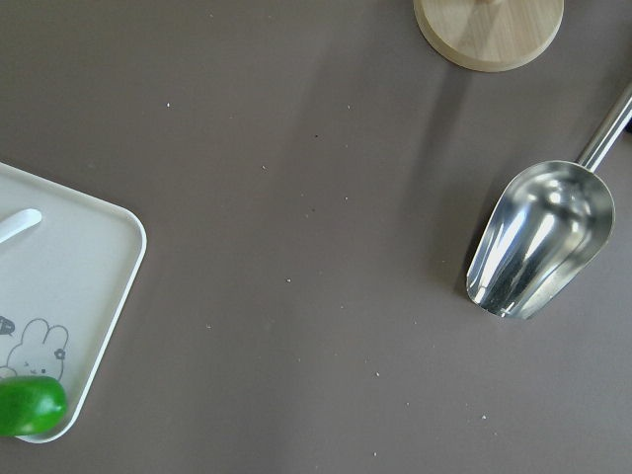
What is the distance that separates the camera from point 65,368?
0.417m

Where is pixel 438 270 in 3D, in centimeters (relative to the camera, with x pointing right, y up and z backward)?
(11.5, -3.3, -43.2)

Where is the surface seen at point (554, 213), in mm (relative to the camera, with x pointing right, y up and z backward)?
(214, 20, -413)

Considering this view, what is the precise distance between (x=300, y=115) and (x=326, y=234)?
4.80 inches

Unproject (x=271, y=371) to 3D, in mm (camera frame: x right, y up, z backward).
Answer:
(-42, -125, -419)

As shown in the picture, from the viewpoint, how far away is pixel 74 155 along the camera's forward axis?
0.446 metres

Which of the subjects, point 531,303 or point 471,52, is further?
point 471,52

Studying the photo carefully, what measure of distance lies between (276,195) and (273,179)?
0.052 ft

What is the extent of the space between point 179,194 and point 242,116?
0.099 metres

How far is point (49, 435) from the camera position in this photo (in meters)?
0.406

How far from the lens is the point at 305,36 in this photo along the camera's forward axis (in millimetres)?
462

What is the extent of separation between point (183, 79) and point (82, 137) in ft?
0.374

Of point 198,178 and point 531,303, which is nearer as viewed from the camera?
point 531,303

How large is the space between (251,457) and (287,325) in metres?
0.121

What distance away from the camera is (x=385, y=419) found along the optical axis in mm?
414

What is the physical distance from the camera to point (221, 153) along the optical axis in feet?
1.463

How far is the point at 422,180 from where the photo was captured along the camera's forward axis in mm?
443

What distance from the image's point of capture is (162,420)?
41.3 centimetres

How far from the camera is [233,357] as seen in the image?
0.420 m

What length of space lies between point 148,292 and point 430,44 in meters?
0.368
